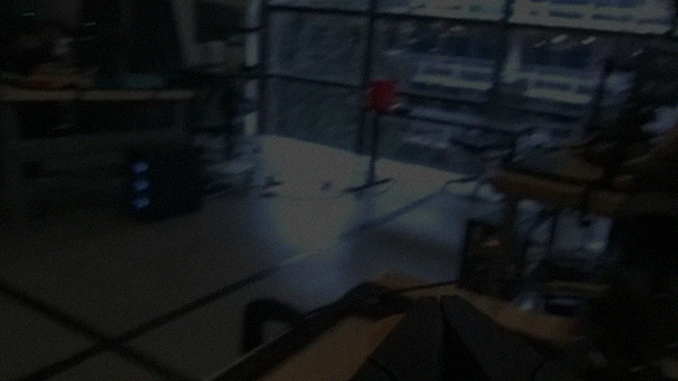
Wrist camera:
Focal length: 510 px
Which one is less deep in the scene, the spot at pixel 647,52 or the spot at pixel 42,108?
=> It's the spot at pixel 647,52.
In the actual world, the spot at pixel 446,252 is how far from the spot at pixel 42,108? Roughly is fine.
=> Best guess: 9 feet.
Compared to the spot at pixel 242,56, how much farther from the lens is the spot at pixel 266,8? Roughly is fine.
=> Just about 4 feet.
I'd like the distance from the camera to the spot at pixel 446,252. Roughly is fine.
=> About 12 feet from the camera.
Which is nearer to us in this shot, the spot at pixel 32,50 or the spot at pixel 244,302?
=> The spot at pixel 244,302 sits closer.
